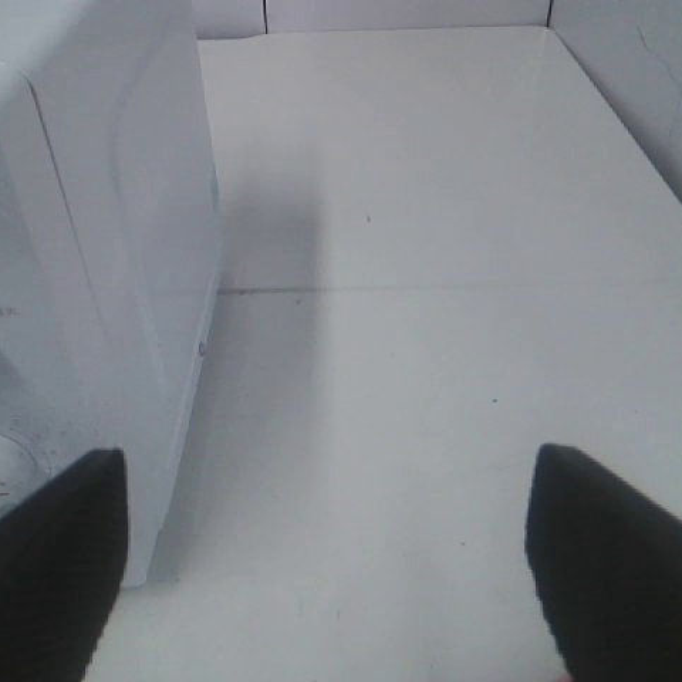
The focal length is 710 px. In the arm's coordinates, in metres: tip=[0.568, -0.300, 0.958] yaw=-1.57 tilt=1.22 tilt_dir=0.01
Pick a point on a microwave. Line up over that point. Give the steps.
Microwave: at (88, 213)
Where the gripper would land: below the image
Offset right in the image ≈ -0.085 m
Offset up in the image ≈ 0.152 m
Image right, in the arm's axes = (cos(yaw), sin(yaw)) = (cos(-1.57), sin(-1.57)) = (0.001, -1.000)
Image up, in the arm's axes = (-sin(yaw), cos(yaw)) = (1.000, 0.001)
Move = offset right × image right + offset up × image up = -0.085 × (0.001, -1.000) + 0.152 × (1.000, 0.001) = (0.152, 0.085) m
New position = tip + move = (0.568, -0.300) + (0.152, 0.085) = (0.720, -0.215) m
Length of the move = √(0.152² + 0.085²) = 0.174 m
Lined up already (within 0.02 m)? 0.174 ≥ 0.02, so no
